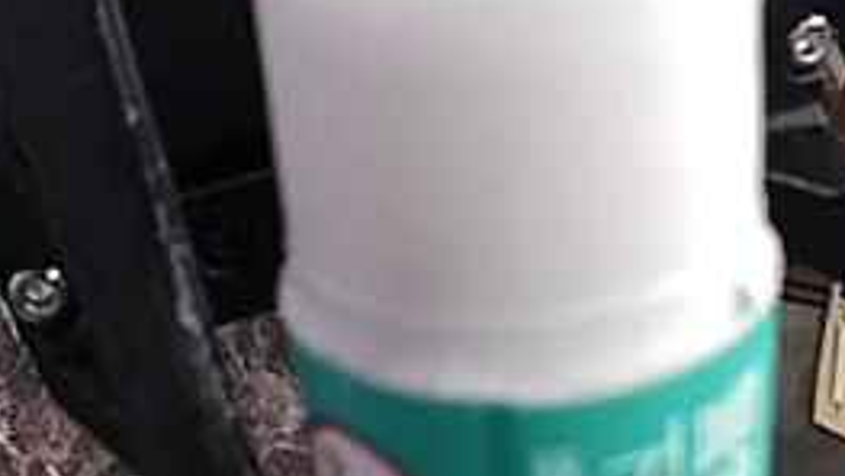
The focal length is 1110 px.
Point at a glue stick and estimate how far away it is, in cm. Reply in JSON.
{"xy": [512, 33], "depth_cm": 3.8}
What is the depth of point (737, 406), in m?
0.05
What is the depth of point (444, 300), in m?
0.04
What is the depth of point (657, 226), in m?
0.04
